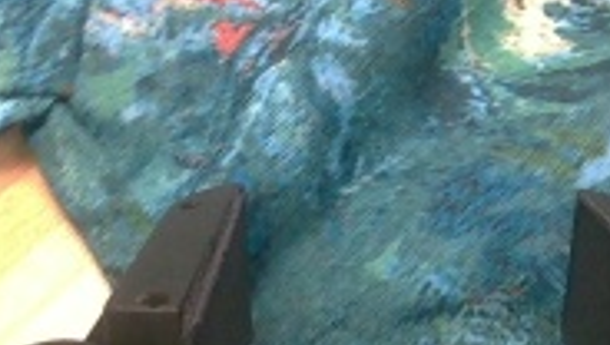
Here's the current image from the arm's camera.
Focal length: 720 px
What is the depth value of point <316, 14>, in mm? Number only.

122

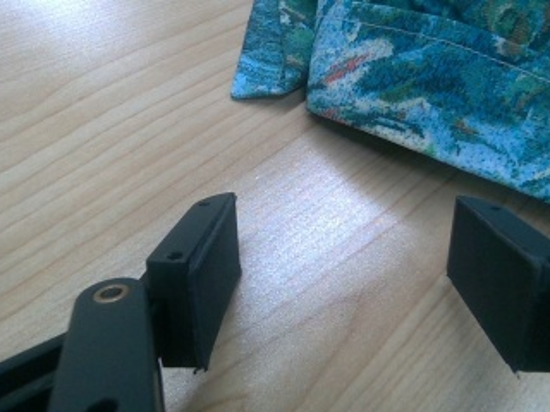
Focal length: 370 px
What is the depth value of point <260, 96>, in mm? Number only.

140

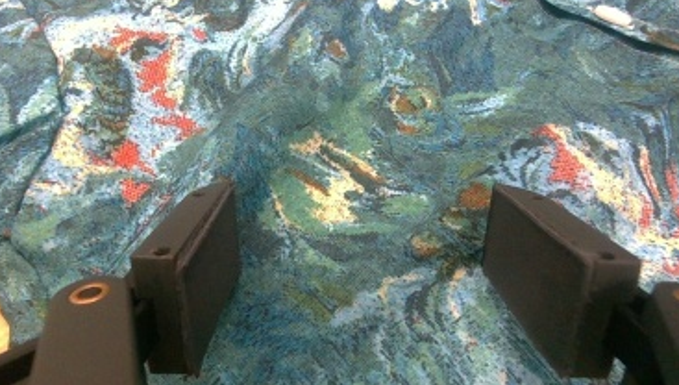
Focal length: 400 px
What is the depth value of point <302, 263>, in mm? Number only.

104

